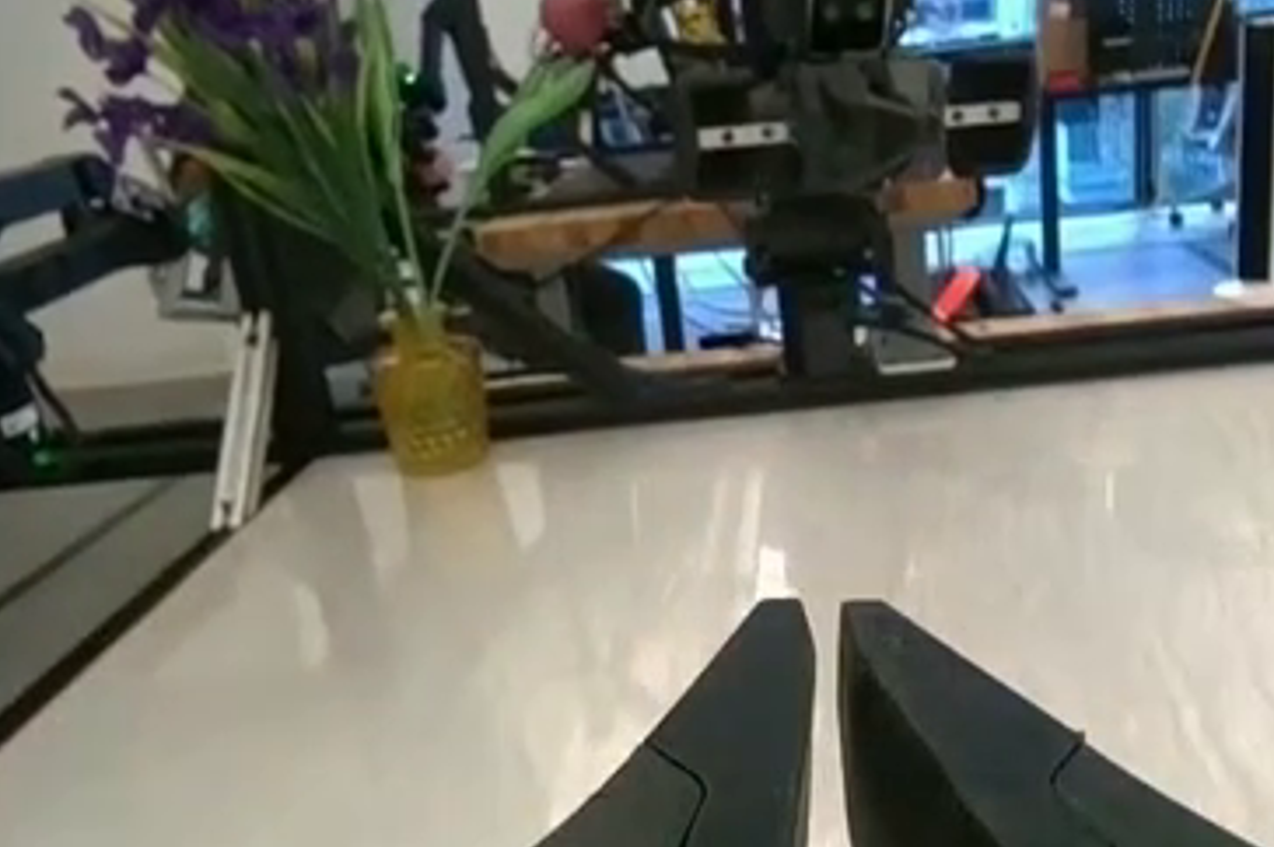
(1) The gripper's maximum opening is 90 millimetres. Is the yellow vase too wide to go between the fingers? Format: JSON
Solution: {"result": false}
(2) In this wrist photo, which way must the yellow vase be shifted sideways to sit at the horizontal centre? Format: JSON
Solution: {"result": "right"}
